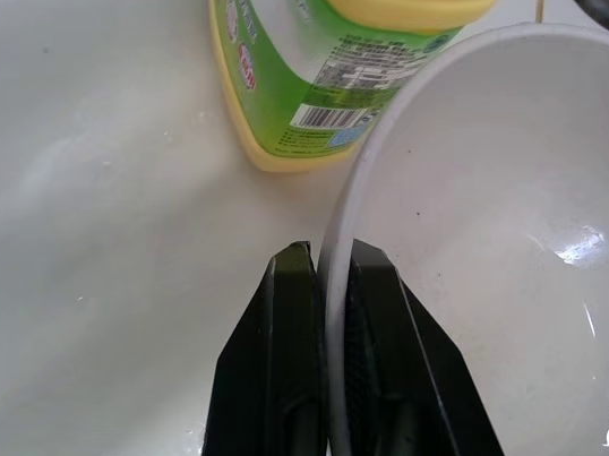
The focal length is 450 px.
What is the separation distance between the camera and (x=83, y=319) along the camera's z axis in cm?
21.5

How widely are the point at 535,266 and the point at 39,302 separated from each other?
212mm

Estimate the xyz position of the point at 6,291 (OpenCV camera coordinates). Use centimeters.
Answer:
(-14.1, 3.0, 20.9)

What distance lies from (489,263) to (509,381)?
35mm

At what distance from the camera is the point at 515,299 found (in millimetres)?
135

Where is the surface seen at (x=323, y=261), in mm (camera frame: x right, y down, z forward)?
(3, 6, 81)

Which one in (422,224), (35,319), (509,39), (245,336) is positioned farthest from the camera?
(35,319)

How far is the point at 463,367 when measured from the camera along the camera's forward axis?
0.06 metres

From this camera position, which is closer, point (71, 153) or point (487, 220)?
point (487, 220)

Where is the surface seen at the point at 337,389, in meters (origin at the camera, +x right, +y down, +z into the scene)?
(0.005, 0.026, 0.071)

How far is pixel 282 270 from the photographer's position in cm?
7.4

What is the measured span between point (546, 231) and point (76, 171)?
218 mm

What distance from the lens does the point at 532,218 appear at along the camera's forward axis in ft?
0.45

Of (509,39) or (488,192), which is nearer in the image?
(509,39)

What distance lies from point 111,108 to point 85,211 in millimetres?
61

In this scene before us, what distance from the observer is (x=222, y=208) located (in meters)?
0.25

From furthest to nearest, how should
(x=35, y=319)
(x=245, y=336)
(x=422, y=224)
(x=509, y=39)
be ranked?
(x=35, y=319) > (x=422, y=224) > (x=509, y=39) > (x=245, y=336)

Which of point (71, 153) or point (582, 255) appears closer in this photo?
point (582, 255)

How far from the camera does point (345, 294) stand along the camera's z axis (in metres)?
0.07

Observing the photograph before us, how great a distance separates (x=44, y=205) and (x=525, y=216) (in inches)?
8.56

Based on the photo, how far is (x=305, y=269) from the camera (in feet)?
0.24

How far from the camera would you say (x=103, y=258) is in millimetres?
224

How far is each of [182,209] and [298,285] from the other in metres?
0.18
